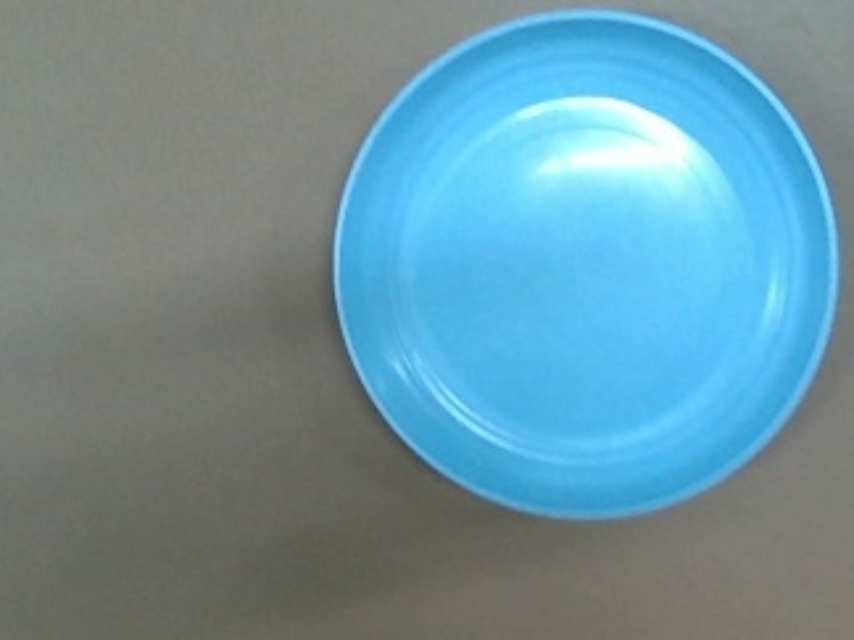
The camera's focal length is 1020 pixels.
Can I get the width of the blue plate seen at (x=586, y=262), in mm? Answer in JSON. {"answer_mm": 196}
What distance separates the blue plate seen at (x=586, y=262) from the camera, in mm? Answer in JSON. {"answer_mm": 416}
